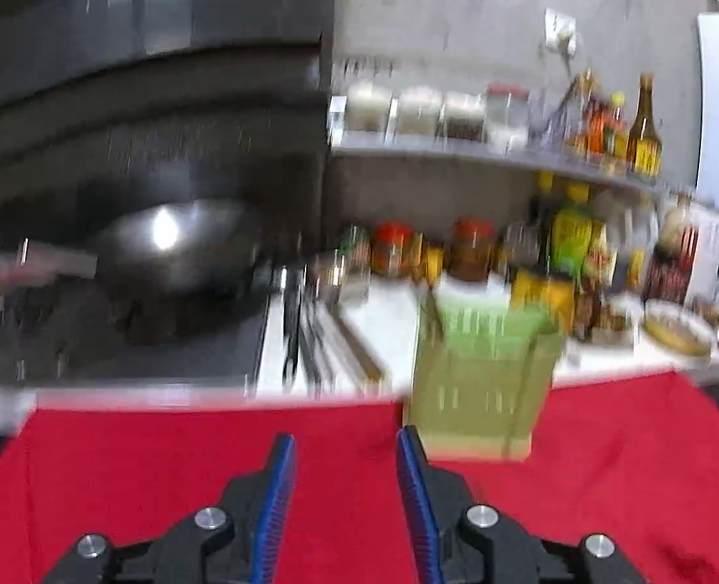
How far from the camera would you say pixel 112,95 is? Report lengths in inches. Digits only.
24
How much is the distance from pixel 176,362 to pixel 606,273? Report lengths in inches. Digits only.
36
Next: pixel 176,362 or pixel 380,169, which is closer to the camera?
pixel 176,362
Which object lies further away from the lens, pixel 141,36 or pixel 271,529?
pixel 141,36
